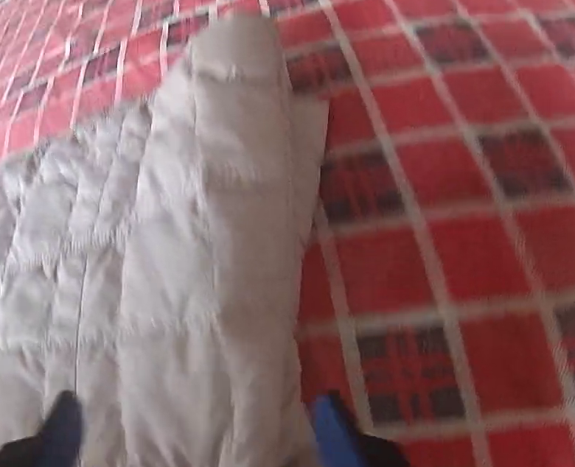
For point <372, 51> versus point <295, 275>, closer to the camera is point <295, 275>.
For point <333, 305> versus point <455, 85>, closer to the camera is point <333, 305>.
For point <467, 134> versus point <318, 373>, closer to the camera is point <318, 373>.
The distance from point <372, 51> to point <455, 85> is 65 millimeters.
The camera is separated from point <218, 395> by 168 millimeters.
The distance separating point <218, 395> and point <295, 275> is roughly 65 millimeters.
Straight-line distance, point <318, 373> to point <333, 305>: 34 millimeters.
